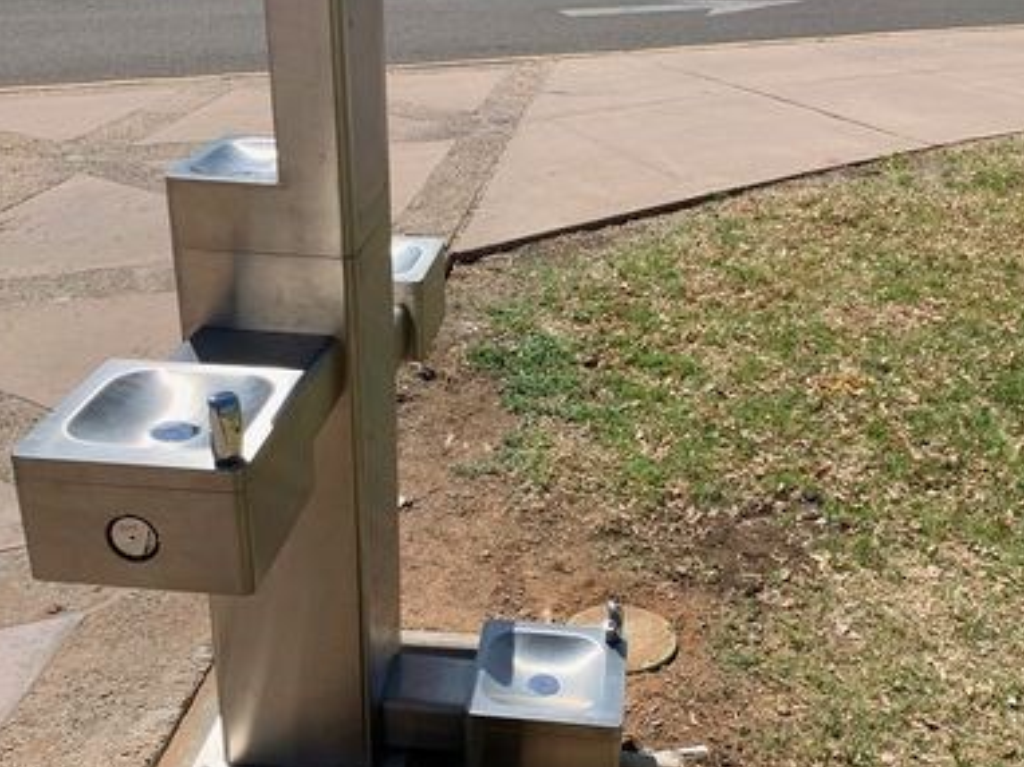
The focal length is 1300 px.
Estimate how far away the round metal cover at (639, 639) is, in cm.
304.0
